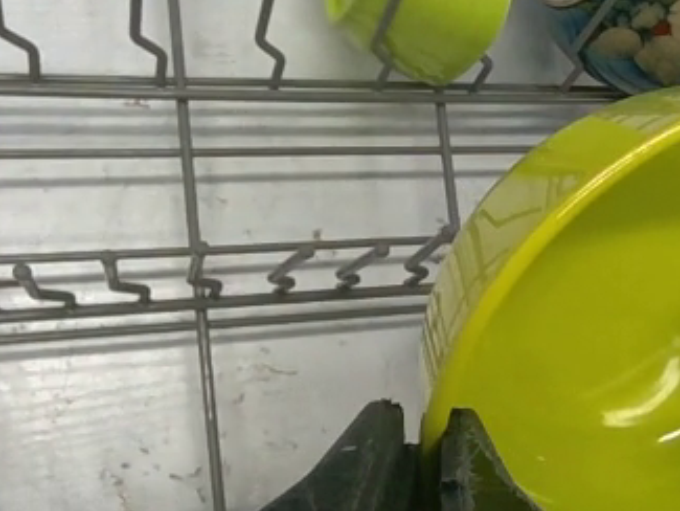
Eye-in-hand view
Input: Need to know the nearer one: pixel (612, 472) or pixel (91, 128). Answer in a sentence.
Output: It's pixel (612, 472).
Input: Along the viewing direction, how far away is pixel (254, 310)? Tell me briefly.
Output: Roughly 39.6 cm from the viewpoint.
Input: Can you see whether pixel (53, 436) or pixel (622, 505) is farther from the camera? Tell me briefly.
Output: Pixel (53, 436).
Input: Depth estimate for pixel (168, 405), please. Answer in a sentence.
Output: It's roughly 38.1 cm from the lens.
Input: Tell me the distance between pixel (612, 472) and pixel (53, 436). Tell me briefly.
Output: Around 25.1 cm.
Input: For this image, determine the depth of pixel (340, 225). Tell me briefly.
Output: Approximately 41.3 cm.
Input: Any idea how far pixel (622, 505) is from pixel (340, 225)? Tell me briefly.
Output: Just about 25.0 cm.
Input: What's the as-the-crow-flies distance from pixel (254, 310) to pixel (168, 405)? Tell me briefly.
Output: Roughly 5.3 cm in a straight line.
